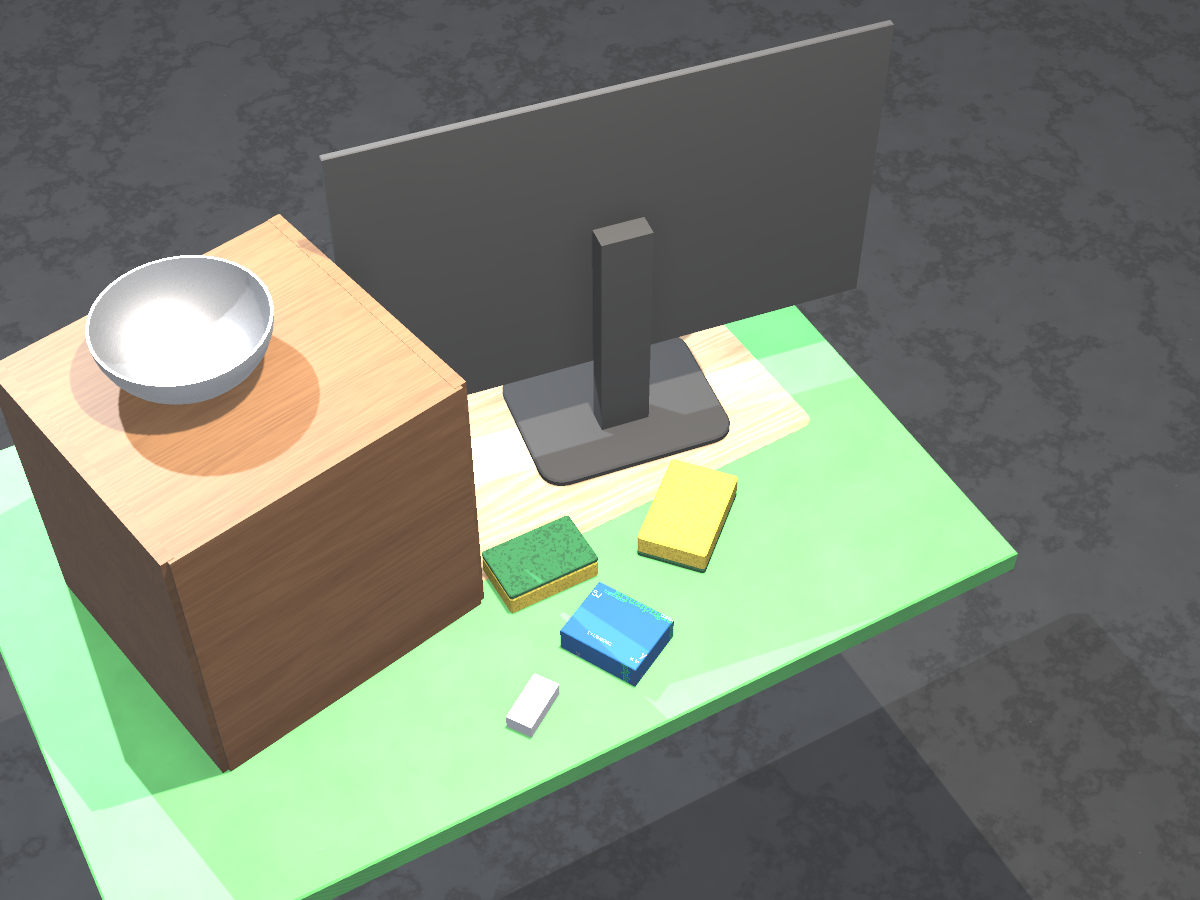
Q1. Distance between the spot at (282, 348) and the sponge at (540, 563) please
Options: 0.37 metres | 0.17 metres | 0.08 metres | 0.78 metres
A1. 0.37 metres

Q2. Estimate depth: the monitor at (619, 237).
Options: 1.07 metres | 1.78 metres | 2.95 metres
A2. 1.78 metres

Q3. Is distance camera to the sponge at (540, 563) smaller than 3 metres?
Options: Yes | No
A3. Yes

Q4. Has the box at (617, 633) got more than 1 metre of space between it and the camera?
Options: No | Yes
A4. Yes

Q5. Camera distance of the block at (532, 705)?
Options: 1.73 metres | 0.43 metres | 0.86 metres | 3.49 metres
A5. 1.73 metres

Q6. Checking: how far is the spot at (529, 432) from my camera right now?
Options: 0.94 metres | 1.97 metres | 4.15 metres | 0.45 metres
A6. 1.97 metres

